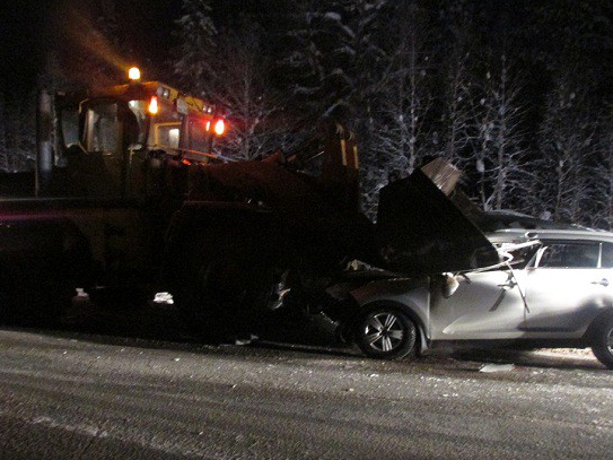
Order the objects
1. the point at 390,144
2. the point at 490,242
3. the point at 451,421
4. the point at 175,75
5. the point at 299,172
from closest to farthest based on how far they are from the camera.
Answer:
the point at 451,421
the point at 490,242
the point at 299,172
the point at 390,144
the point at 175,75

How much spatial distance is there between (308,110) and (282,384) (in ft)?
65.4

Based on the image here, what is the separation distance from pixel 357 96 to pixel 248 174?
52.7 ft

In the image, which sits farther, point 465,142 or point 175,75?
point 175,75

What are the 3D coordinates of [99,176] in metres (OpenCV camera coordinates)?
(-3.23, -0.83, 10.13)

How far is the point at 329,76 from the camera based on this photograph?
970 inches

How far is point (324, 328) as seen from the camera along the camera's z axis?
9.72 meters

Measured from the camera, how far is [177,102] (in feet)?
33.8

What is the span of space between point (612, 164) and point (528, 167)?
306 cm

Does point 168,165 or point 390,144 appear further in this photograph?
point 390,144

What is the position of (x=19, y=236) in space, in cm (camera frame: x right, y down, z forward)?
(-457, 11, 1034)

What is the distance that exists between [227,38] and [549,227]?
67.5 ft

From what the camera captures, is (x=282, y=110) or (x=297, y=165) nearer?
(x=297, y=165)

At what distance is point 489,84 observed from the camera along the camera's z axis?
872 inches

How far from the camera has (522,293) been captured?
23.8 ft

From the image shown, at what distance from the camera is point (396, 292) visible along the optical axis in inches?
296

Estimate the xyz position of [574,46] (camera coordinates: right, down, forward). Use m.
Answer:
(9.51, -6.50, 22.80)

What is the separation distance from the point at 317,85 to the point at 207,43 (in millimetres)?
5409

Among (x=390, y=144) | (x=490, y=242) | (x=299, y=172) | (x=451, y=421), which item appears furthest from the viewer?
(x=390, y=144)

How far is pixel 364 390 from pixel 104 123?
20.6 feet

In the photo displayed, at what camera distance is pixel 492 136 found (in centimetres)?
2209

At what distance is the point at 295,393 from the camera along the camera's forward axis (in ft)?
19.7

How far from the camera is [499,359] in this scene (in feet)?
25.8
